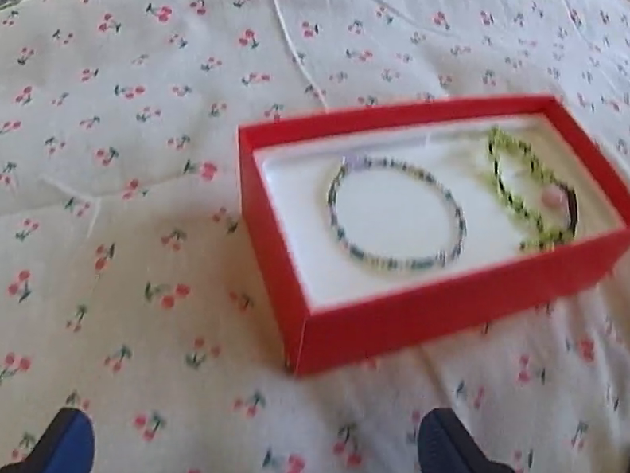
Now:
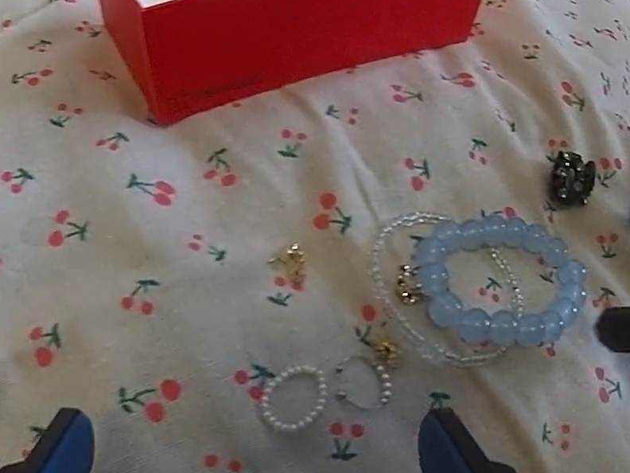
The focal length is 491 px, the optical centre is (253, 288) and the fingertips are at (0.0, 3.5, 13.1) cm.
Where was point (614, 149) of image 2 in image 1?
out of view
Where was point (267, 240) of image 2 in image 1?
out of view
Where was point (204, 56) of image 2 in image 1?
[356, 339]
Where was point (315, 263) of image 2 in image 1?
out of view
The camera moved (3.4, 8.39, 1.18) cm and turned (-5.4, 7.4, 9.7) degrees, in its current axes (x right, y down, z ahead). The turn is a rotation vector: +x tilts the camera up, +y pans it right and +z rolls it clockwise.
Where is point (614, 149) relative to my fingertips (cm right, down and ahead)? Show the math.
Match in image 1: out of view, so can't triangulate
Estimated depth ≈ 18.7 cm
Right of the camera ≈ 17.9 cm
Down from the camera ≈ -6.9 cm
From the fingertips = (right, down, depth) − fingertips = (17.9, -6.9, 18.7) − (0.0, 3.5, 13.1) = (17.9, -10.4, 5.6) cm
If I closed now, would that point be between the fingertips? no
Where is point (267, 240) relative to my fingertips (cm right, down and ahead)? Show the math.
Match in image 1: out of view, so can't triangulate
Estimated depth ≈ 16.7 cm
Right of the camera = (x − centre x) × depth ÷ focal length = (267 − 253) × 16.7 ÷ 491 = 0.5 cm
Down from the camera = (y − centre y) × depth ÷ focal length = (240 − 288) × 16.7 ÷ 491 = -1.6 cm
From the fingertips = (right, down, depth) − fingertips = (0.5, -1.6, 16.7) − (0.0, 3.5, 13.1) = (0.5, -5.1, 3.6) cm
If I closed now, would that point be between the fingertips? no
